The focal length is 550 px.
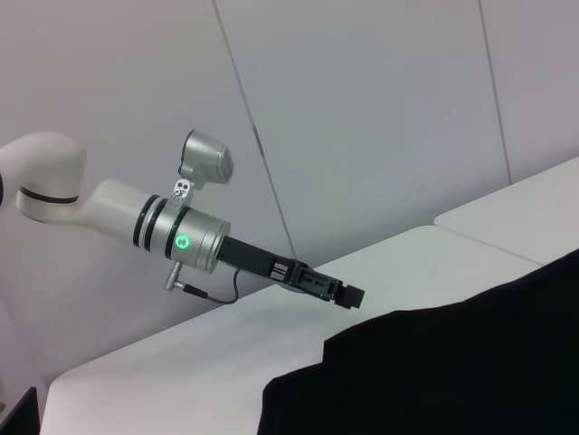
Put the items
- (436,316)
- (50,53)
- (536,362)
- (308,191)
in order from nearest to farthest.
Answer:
(536,362)
(436,316)
(50,53)
(308,191)

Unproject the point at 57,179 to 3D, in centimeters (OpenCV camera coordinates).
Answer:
(-22.3, -3.6, 51.8)

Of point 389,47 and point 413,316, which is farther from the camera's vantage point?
point 389,47

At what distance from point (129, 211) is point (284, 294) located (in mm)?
298

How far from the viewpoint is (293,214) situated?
0.860 meters

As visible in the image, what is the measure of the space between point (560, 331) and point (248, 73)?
0.519 metres

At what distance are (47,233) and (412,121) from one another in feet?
1.842

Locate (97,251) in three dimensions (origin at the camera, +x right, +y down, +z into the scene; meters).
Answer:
(-0.280, 0.046, 0.780)

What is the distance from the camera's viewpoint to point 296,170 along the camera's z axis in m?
0.842

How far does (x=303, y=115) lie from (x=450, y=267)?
12.22 inches

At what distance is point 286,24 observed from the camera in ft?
2.551

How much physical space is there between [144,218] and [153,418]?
0.211 m

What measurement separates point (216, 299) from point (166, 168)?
212mm

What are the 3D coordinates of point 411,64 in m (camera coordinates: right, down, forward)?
(0.177, -0.234, 0.840)

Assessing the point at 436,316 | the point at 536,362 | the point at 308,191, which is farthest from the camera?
the point at 308,191

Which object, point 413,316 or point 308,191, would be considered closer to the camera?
point 413,316

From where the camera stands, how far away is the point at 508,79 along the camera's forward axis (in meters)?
0.887

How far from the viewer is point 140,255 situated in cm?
79.9

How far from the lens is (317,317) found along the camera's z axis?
2.207 feet

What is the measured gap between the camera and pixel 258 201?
0.841m

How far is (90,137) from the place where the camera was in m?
0.755

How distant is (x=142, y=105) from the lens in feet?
2.496

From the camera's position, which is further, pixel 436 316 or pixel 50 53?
pixel 50 53
